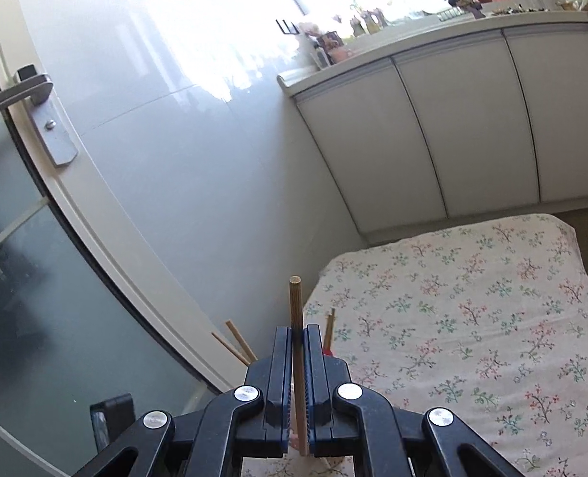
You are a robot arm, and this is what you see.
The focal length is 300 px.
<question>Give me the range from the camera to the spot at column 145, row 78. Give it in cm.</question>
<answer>approximately 54.6 centimetres</answer>
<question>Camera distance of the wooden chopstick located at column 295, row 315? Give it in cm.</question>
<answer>approximately 12.3 centimetres</answer>
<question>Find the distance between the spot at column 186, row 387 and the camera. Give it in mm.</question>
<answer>approximately 408 millimetres</answer>
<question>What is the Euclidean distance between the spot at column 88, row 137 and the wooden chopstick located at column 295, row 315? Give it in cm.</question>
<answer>approximately 54.6 centimetres</answer>
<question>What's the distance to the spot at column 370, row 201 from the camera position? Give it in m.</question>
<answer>approximately 1.182 metres</answer>
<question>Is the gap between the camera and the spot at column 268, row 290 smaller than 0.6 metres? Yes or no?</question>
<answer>no</answer>
